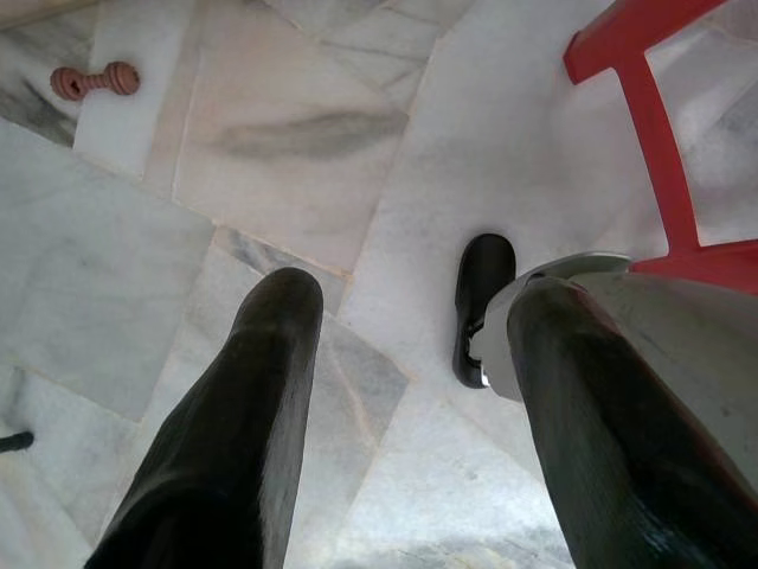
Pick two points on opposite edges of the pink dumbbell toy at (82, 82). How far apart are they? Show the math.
True span ≈ 11.9 cm
Edges: (51, 86), (139, 77)
Span in the image = √((139 - 51)² + (86 - 77)²) = 88 px
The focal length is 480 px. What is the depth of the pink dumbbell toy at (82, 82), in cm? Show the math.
Distance from the camera = focal length · true span / span in the image = 480 · 11.9 / 88 = 64.9 cm
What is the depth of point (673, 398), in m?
0.063
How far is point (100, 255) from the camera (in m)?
0.680
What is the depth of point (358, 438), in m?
0.665
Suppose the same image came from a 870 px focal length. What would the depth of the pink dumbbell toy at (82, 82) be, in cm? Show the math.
Distance from the camera = focal length · true span / span in the image = 870 · 11.9 / 88 = 117.6 cm
